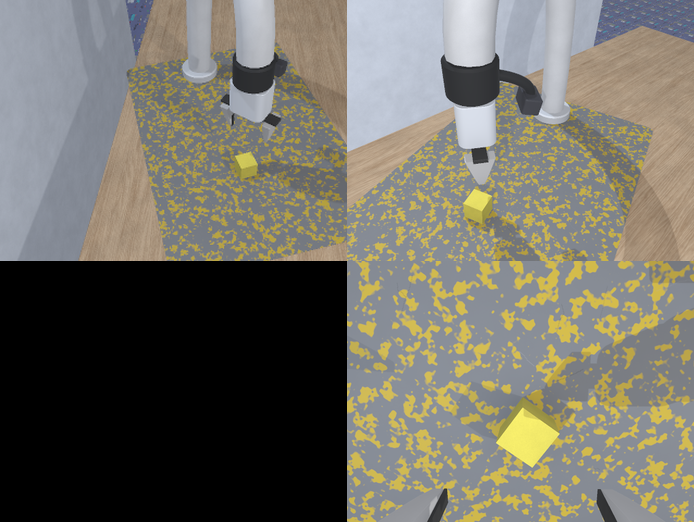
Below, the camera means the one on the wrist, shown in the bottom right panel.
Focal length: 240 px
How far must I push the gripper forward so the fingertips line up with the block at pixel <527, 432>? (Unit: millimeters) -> Roughly 76 mm ahead of the tips.
